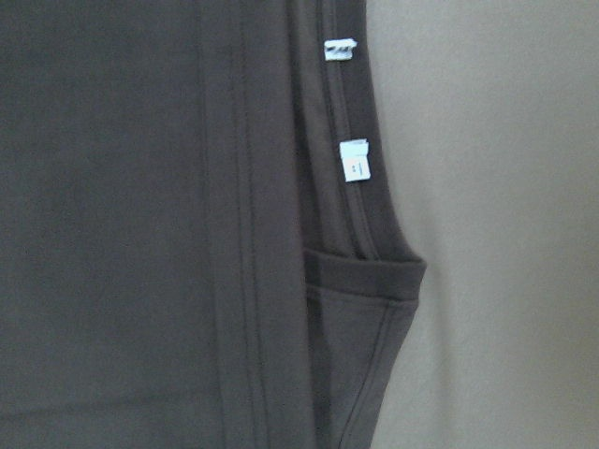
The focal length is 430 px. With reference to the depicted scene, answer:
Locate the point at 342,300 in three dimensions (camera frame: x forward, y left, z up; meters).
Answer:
(0.207, -0.020, -0.037)

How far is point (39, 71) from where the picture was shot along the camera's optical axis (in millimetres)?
209

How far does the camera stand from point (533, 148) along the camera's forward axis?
0.207m

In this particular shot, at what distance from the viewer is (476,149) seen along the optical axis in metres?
0.207

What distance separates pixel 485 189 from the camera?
208mm

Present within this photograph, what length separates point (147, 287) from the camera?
0.208 meters

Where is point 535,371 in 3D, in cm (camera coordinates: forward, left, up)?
(20.8, -11.3, -7.2)

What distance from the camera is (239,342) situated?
20.7cm

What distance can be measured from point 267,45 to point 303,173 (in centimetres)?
6.3

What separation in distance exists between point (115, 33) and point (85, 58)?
19mm

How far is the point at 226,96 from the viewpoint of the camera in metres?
0.207

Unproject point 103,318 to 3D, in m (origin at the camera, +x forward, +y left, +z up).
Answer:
(0.208, 0.095, -0.046)

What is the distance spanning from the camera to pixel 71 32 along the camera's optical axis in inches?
8.21

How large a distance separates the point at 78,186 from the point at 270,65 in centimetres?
11.0

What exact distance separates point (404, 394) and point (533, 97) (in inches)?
6.12

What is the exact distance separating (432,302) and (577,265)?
72 mm

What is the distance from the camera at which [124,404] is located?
8.24 inches
